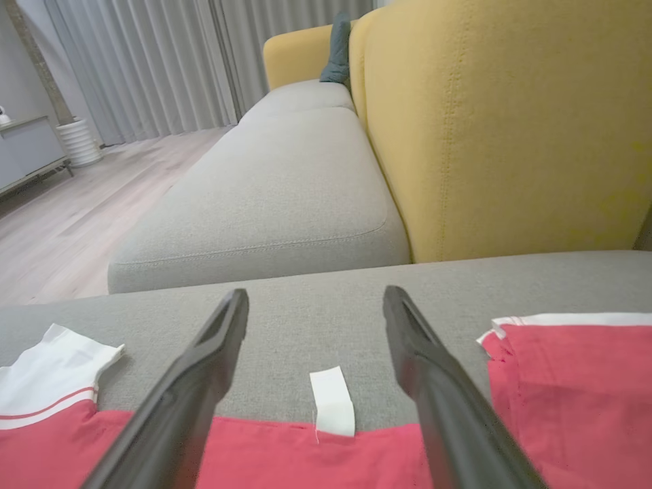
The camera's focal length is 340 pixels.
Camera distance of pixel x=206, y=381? 7.3 cm
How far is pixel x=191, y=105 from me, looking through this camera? 346.1 cm
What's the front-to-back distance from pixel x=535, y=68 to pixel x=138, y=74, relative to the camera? 295.8 cm
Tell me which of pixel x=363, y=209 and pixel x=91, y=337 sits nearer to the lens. Pixel x=91, y=337
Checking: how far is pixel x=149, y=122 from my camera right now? 354.8 cm
